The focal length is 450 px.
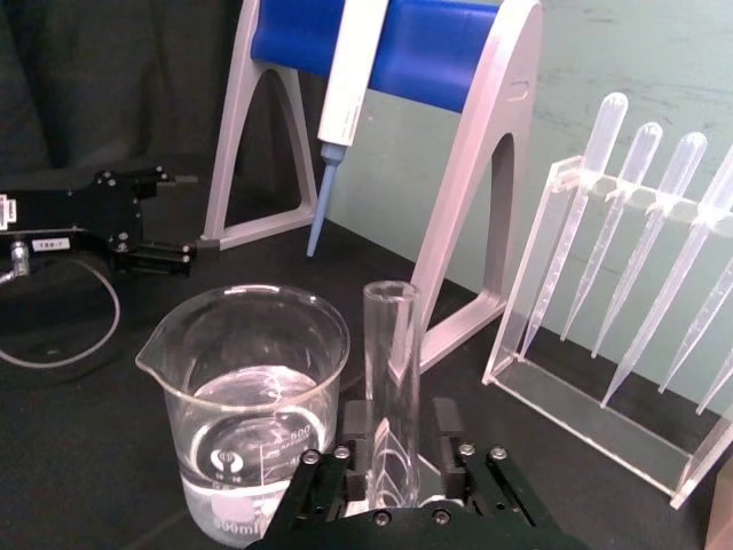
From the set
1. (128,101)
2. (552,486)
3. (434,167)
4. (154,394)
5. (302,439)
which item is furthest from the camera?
(434,167)

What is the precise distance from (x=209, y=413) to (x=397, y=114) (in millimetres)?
755

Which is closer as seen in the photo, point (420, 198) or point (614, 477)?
point (614, 477)

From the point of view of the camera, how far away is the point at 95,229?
1.031 ft

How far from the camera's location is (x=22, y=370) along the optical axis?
33.8 cm

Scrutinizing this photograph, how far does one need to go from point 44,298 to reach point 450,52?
1.333ft

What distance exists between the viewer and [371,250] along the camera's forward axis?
0.57 metres

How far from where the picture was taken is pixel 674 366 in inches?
11.40

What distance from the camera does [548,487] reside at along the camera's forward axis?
0.30 metres

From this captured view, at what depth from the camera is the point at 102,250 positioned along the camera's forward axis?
319 mm

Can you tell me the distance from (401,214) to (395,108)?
0.21 meters

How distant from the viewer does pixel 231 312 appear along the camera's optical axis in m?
0.26

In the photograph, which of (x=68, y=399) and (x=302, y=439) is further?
(x=68, y=399)

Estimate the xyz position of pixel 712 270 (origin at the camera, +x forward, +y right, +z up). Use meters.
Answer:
(0.599, 0.465, 0.006)

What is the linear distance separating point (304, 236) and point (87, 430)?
13.28 inches

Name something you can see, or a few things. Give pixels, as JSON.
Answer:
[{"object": "test tube", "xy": [392, 378]}]

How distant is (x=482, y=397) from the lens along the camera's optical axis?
0.37m

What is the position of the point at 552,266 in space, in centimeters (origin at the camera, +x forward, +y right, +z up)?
(31.8, 13.2, 0.7)
